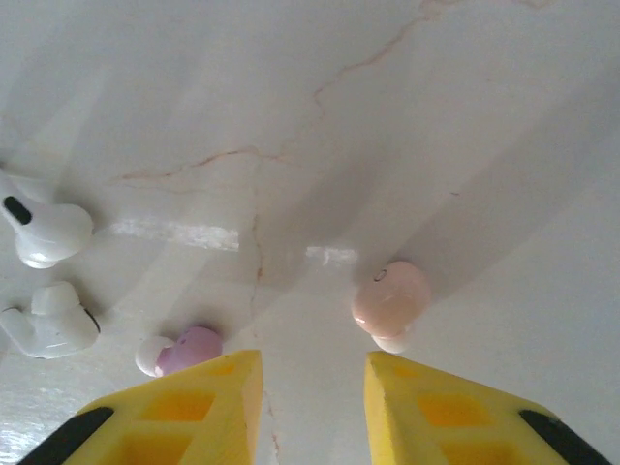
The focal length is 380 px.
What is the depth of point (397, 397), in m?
0.07
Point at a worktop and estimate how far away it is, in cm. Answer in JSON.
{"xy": [407, 116], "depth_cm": 8.6}
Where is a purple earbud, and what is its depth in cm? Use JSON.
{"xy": [189, 349], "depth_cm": 11.0}
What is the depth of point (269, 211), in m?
0.10
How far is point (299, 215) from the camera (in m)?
0.10
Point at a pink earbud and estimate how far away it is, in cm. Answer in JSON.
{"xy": [391, 302], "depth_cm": 10.3}
